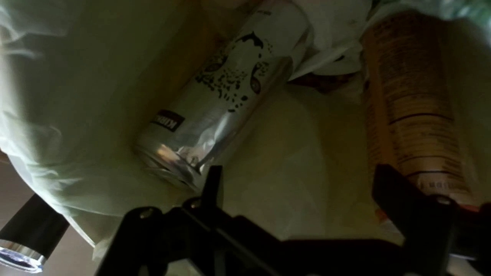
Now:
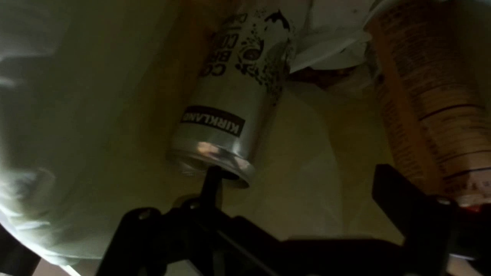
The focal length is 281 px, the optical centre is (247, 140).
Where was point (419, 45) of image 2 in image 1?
[402, 56]
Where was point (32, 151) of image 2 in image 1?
[46, 113]
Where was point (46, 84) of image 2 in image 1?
[59, 63]
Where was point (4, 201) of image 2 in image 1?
[22, 150]
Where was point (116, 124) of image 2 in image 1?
[118, 102]
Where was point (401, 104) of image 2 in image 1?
[378, 109]
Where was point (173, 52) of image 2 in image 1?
[180, 48]
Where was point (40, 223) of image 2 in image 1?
[48, 171]
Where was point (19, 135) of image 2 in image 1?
[37, 99]
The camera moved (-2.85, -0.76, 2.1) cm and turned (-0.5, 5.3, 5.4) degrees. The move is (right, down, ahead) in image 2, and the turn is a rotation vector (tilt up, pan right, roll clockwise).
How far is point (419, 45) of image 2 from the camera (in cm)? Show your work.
Same point in image 1: (402, 56)
Lens distortion: small
Corrected for the turn = (402, 56) rotated by (0.5, -5.3, -5.4) degrees = (362, 45)
Disparity in x = 362 - 419 = -57 px
Pixels from centre = 362 - 247 = 115 px
Depth = (focal length * move right - pixels from centre * move ahead) / disparity = (281 * (-2.85) - 115 * 2.1) / (-57) = (-800.85 - 241.5) / (-57) = -1042.35 / (-57) = 18.3 cm
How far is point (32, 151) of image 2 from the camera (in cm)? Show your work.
Same point in image 1: (46, 113)
Lens distortion: small
Corrected for the turn = (46, 113) rotated by (0.5, -5.3, -5.4) degrees = (2, 130)
Disparity in x = 2 - 32 = -30 px
Pixels from centre = 2 - 247 = -245 px
Depth = (focal length * move right - pixels from centre * move ahead) / disparity = (281 * (-2.85) - (-245) * 2.1) / (-30) = (-800.85 - (-514.5)) / (-30) = -286.35 / (-30) = 9.5 cm
